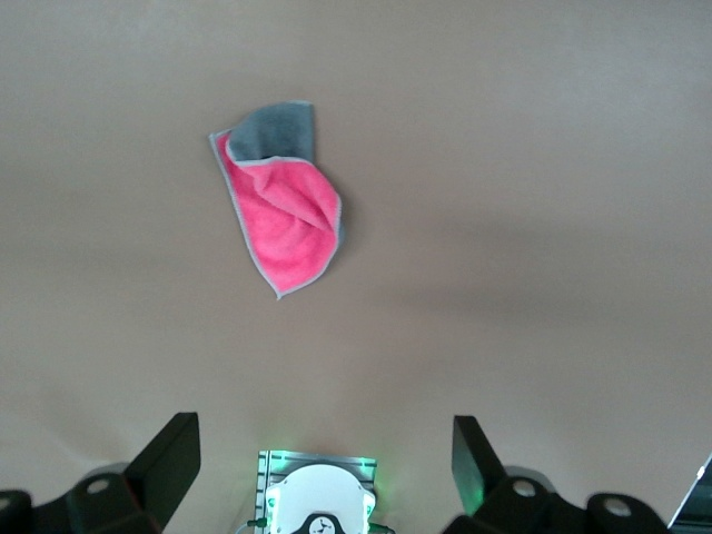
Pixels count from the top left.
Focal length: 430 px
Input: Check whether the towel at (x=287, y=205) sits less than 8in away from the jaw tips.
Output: No
